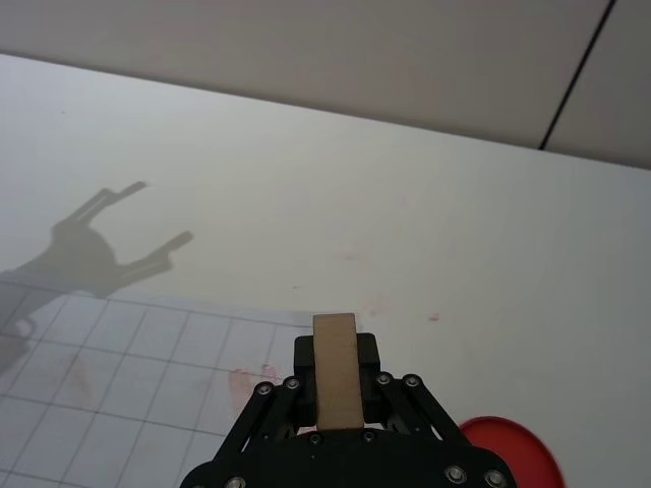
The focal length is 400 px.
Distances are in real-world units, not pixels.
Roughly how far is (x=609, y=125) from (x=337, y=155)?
23.6cm

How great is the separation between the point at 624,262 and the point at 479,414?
169 mm

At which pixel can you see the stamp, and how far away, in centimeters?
[335, 371], 15.0 centimeters

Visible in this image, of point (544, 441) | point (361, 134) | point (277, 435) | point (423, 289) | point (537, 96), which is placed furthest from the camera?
point (361, 134)

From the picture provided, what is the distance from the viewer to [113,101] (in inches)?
17.46

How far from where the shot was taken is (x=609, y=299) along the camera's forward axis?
28.9 centimetres

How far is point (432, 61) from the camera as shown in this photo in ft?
1.167

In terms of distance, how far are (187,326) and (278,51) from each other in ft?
0.944

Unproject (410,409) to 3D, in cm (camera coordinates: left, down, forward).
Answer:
(-2.9, 5.4, 13.0)

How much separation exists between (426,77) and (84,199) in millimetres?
336

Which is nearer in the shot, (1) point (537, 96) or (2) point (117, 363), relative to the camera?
(2) point (117, 363)

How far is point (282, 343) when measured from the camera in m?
0.285

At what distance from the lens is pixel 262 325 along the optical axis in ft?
0.961

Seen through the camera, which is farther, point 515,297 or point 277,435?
point 515,297

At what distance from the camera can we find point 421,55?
0.356 m

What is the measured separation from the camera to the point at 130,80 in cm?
46.3

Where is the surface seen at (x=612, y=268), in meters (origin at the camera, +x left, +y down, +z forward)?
(-0.221, 0.019, 0.301)

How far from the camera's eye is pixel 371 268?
0.316 m
